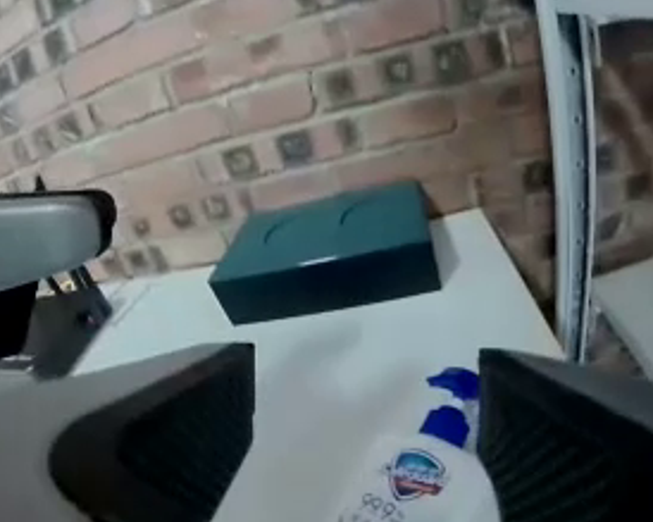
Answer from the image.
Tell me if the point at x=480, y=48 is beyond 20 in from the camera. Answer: No.
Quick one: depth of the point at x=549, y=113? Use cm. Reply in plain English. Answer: The point at x=549, y=113 sits 37.6 cm from the camera.
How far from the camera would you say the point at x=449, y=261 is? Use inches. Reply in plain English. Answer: The depth of the point at x=449, y=261 is 15.6 in.
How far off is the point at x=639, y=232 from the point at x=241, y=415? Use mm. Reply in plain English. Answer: The point at x=639, y=232 lies at a distance from the point at x=241, y=415 of about 635 mm.
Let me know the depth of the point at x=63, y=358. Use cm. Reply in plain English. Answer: From the lens, the point at x=63, y=358 is about 42.3 cm away.
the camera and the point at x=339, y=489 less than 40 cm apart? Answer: Yes.
